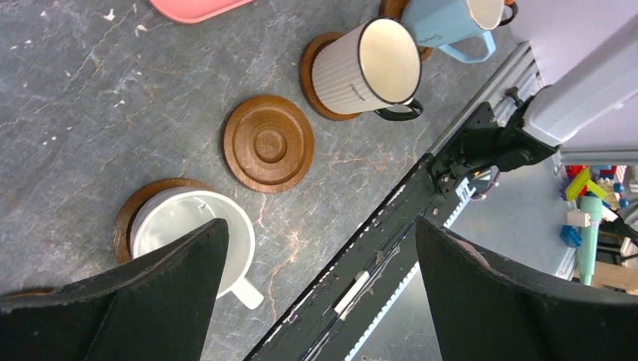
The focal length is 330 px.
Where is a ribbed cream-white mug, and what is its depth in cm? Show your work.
Location: (379, 60)
Opposite edges: (311, 72), (420, 68)
Apparent size = √((420 - 311)² + (72 - 68)²) = 109 px
Real size ≈ 12.2 cm
Distance = focal length × real size / apparent size = 330 × 12.2 / 109 = 36.9 cm
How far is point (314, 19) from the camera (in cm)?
39.9
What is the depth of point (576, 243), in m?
0.786
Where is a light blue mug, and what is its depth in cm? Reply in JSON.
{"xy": [444, 22], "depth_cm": 40.3}
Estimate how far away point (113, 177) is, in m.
0.295
